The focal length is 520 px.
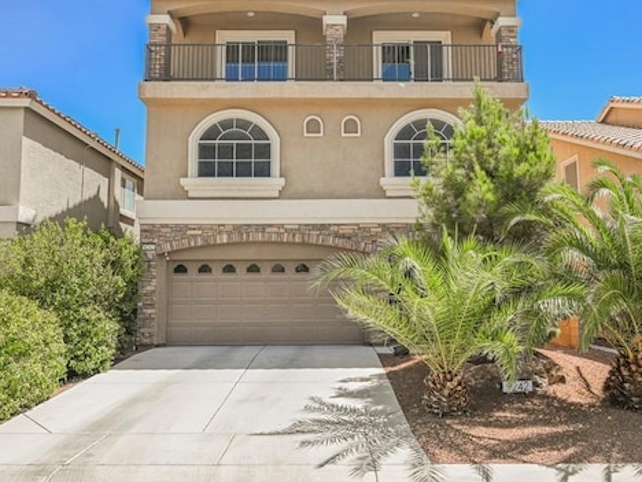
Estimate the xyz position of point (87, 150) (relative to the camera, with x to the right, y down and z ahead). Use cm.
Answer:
(-728, -282, 1637)

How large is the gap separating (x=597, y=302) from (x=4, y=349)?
8.63 meters

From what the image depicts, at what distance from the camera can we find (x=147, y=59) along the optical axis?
1422 cm

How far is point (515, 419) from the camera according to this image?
751 cm

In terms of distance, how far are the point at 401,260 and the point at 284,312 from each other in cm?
608

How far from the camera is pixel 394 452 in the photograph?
639 cm

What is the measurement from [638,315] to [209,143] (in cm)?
1080

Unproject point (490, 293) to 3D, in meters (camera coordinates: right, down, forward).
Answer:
(2.54, 0.78, 7.67)

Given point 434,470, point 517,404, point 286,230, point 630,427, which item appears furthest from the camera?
point 286,230

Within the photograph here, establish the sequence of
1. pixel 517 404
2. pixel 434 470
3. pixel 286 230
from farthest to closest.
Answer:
pixel 286 230 > pixel 517 404 > pixel 434 470

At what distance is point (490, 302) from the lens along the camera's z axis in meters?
7.95

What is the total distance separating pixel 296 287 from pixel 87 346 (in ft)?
17.6

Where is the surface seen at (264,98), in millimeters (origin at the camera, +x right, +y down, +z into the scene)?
(-1516, -3817, 13905)

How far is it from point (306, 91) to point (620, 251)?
8960 millimetres

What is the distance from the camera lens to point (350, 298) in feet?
26.9

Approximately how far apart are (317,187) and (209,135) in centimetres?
326

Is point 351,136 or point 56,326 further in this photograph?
point 351,136

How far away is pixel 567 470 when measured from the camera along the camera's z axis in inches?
227

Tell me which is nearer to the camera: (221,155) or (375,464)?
(375,464)

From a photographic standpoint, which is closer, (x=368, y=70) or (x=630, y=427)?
(x=630, y=427)

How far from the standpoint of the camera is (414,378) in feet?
32.2

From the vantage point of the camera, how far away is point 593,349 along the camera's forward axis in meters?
12.6

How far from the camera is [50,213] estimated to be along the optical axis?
47.0 ft
